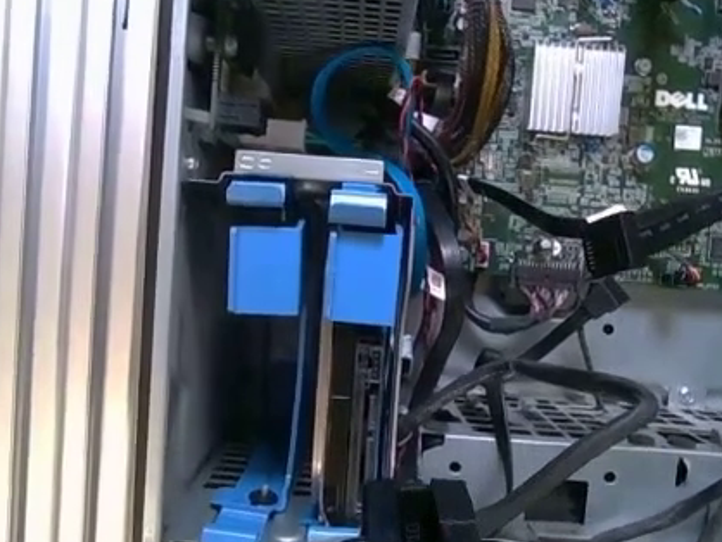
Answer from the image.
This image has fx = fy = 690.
What horizontal direction, left or right, takes the black connector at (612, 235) to the motherboard at (721, 111) in this picture?
Answer: right
Is the black connector over 1.1 inches wide?
Answer: no
To reach the black connector, which vertical direction in the picture must the motherboard at (721, 111) travel?
Answer: down
To reach the motherboard at (721, 111), which is stationary, would the black connector move closer to the camera or farther from the camera?
Answer: farther
